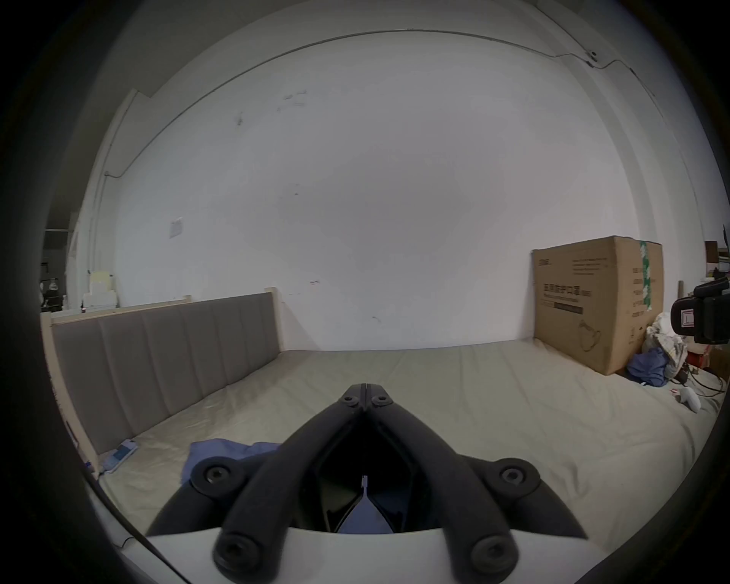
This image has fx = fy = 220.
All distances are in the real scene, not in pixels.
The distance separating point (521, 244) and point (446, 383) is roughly 89.4 centimeters.
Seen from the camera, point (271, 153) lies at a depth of 119.1 centimeters.
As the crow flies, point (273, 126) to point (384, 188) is 101.9 centimeters.
